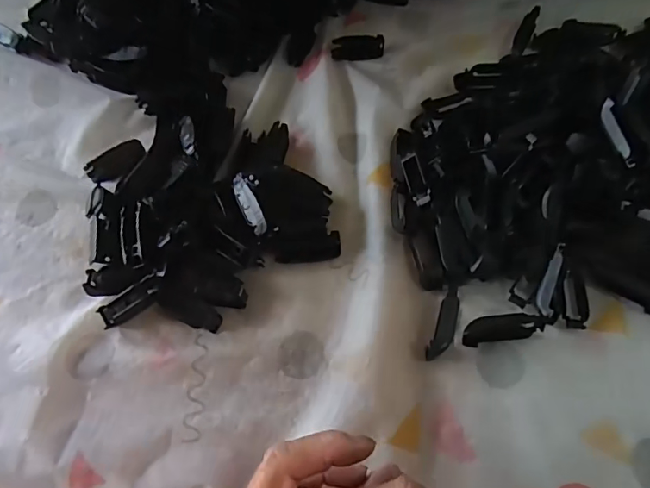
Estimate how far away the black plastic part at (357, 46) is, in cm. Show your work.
Opposite edges: (331, 48), (384, 48)
Actual span ≈ 5.1 cm
Span in pixels = 384 − 331 = 53 px
Focal length ≈ 480 px
Depth = focal length × actual span / span in pixels = 480 × 5.1 / 53 = 46.2 cm
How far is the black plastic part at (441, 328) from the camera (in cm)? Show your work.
Opposite edges: (455, 285), (429, 360)
Actual span ≈ 5.6 cm
Span in pixels = √((455 − 429)² + (360 − 285)²) = 79 px
Depth = focal length × actual span / span in pixels = 480 × 5.6 / 79 = 34.0 cm
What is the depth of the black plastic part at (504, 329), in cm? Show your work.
Opposite edges: (462, 335), (546, 321)
Actual span ≈ 5.9 cm
Span in pixels = √((546 − 462)² + (335 − 321)²) = 85 px
Depth = focal length × actual span / span in pixels = 480 × 5.9 / 85 = 33.3 cm
